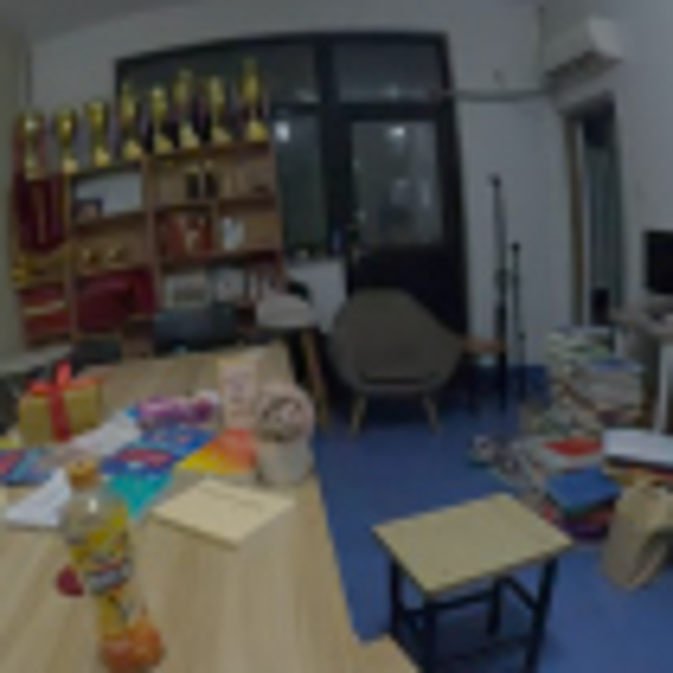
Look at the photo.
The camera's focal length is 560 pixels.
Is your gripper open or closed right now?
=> I can't tell, because no part of my gripper is visible in this view.
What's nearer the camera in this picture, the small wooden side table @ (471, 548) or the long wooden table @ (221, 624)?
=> The long wooden table
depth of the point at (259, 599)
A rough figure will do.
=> 0.6 m
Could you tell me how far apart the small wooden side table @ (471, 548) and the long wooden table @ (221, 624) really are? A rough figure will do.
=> 0.8 m
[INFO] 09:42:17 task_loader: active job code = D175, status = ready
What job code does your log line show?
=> D175
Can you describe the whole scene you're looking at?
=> I see a cluttered room with a blue floor and a light wooden table in front, holding a drink bottle, a gift box with a red ribbon, and colourful papers or packets. Behind it are shelves topped with a row of gold trophies, a dark-framed door and a rounded grey-brown chair. On the right there are piles of books and a small stool with a wooden top.
